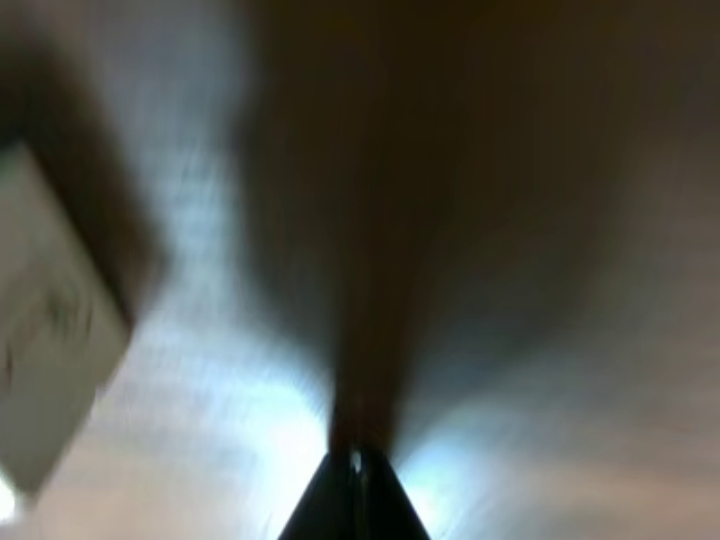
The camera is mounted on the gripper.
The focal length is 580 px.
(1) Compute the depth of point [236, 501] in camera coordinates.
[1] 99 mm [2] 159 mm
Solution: 1
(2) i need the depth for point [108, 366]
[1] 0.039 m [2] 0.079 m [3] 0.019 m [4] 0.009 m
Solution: 2
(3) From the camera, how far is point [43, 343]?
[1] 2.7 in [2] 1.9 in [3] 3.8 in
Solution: 1
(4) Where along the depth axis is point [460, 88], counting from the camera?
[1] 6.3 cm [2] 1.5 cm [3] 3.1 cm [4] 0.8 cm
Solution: 1
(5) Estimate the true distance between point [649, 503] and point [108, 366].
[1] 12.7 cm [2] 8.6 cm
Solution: 2
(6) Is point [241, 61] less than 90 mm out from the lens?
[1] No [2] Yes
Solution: 2
